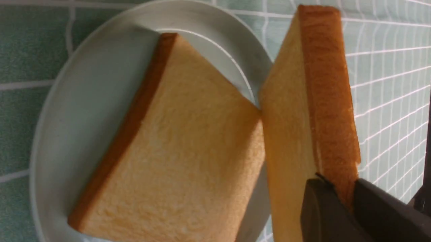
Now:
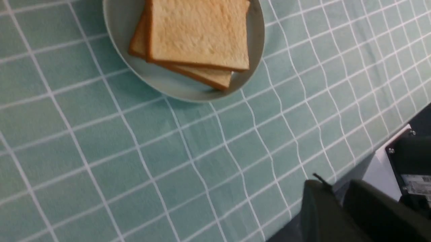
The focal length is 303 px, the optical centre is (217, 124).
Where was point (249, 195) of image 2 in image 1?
out of view
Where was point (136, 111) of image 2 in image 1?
out of view
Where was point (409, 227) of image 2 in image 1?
on the gripper
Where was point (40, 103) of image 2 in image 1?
out of view
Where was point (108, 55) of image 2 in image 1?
[19, 221]
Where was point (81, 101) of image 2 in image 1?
out of view
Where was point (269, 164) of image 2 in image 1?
out of view
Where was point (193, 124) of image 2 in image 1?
out of view
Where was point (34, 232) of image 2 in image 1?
out of view
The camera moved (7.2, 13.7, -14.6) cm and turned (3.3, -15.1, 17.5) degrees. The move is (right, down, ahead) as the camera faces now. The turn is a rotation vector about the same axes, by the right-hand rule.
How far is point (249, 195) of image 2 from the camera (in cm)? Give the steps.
In image 1: out of view, so can't triangulate
Depth by eye ≈ 35.8 cm
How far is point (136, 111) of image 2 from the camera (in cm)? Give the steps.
In image 1: out of view, so can't triangulate
Depth by eye ≈ 30.1 cm
